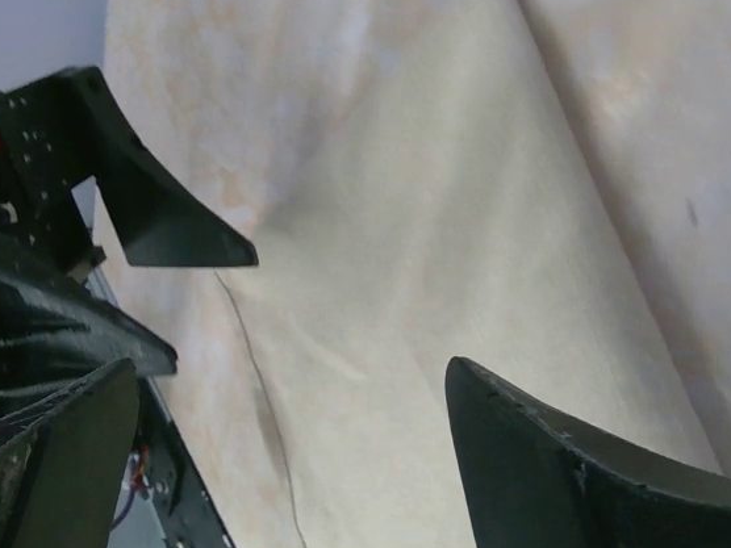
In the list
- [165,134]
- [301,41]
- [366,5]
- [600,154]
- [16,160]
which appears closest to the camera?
[600,154]

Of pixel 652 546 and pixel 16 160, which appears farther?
pixel 16 160

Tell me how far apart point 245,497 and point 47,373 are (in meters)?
0.222

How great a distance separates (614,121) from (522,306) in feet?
0.216

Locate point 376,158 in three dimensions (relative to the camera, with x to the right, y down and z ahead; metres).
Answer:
(0.004, -0.052, 0.259)

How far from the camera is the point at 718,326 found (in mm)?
159

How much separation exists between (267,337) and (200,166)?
0.144m

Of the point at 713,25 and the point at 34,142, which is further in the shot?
the point at 34,142

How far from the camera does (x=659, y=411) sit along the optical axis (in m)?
0.172

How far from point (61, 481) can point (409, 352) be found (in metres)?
0.173

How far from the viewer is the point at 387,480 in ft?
0.881

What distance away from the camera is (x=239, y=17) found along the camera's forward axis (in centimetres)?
34.6

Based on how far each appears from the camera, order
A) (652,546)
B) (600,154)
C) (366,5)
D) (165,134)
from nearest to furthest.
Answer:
(652,546), (600,154), (366,5), (165,134)

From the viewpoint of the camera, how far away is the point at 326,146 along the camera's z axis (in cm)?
28.8

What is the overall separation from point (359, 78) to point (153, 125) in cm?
28.5

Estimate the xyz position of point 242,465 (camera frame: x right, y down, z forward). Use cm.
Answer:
(-8.8, 13.6, 39.3)

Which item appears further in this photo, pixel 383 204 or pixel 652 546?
pixel 383 204

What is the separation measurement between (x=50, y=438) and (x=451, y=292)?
0.166m

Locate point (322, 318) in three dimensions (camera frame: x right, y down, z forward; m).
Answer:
(-0.023, 0.024, 0.301)

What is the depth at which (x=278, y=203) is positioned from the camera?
12.93 inches

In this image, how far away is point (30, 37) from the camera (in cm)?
57.7

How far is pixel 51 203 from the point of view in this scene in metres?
0.244

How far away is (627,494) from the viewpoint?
7.1 cm
